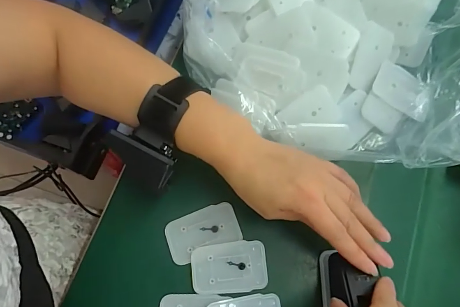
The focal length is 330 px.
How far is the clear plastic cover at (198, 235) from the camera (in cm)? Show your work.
Edges: (168, 247), (237, 219)
Actual span ≈ 7.3 cm
Span in the image = √((237 − 168)² + (247 − 219)²) = 74 px
Depth = focal length × actual span / span in the image = 330 × 7.3 / 74 = 32.6 cm
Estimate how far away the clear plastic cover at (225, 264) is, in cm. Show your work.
Edges: (191, 267), (267, 267)
Actual span ≈ 7.2 cm
Span in the image = 267 − 191 = 76 px
Depth = focal length × actual span / span in the image = 330 × 7.2 / 76 = 31.3 cm
